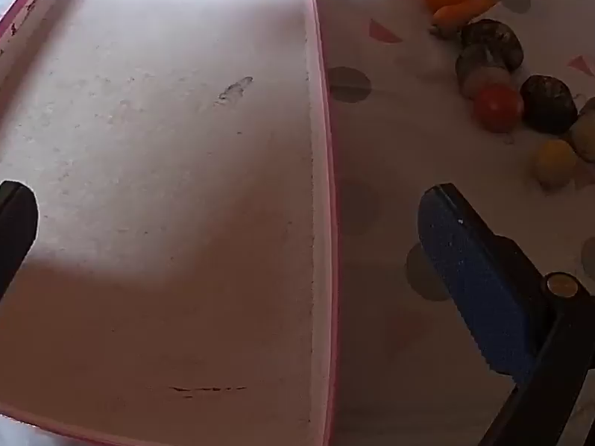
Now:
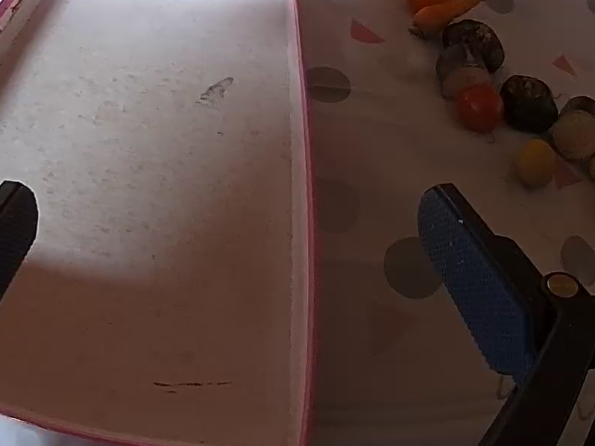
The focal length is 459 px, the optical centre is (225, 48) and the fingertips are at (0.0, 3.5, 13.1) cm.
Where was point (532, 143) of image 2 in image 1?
[551, 143]
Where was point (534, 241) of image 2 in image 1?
[549, 242]
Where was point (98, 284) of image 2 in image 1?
[110, 287]
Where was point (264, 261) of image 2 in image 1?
[284, 264]
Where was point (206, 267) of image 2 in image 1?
[225, 269]
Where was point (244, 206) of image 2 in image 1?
[262, 208]
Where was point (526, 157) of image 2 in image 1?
[545, 157]
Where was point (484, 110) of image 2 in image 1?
[503, 109]
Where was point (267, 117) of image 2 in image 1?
[286, 117]
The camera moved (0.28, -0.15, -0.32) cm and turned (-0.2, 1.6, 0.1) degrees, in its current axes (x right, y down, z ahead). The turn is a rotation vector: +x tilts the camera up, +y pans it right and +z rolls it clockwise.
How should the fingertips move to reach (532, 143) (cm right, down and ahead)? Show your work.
Match in image 1: (551, 143)
Lens distortion: too large to triangulate
Depth by eye: about 21.2 cm
Right of the camera: about 17.3 cm
Down from the camera: about 5.3 cm
From the fingertips = (right, down, depth) - fingertips = (17.3, 5.3, 21.2) - (0.0, 3.5, 13.1) = (17.3, 1.8, 8.1) cm
Between the fingers? no
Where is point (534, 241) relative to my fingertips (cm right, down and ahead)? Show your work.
Match in image 1: (549, 242)
Lens distortion: too large to triangulate
Depth by eye: about 18.0 cm
Right of the camera: about 15.8 cm
Down from the camera: about 9.8 cm
From the fingertips = (right, down, depth) - fingertips = (15.8, 9.8, 18.0) - (0.0, 3.5, 13.1) = (15.8, 6.3, 4.9) cm
Between the fingers? no
